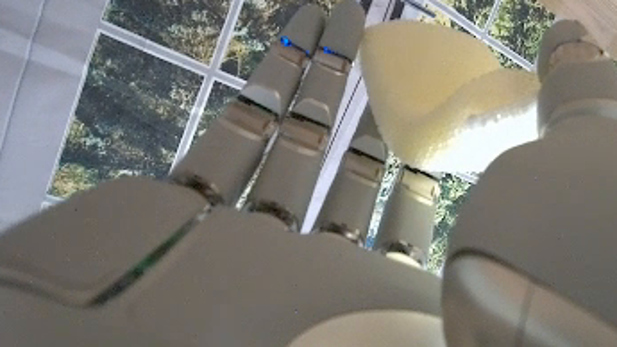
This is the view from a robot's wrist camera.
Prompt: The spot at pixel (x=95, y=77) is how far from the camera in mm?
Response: 490 millimetres.

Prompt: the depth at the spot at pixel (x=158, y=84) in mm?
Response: 501 millimetres.

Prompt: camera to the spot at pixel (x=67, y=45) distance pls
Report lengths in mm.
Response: 475 millimetres.

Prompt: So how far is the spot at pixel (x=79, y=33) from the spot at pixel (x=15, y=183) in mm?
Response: 175 millimetres.

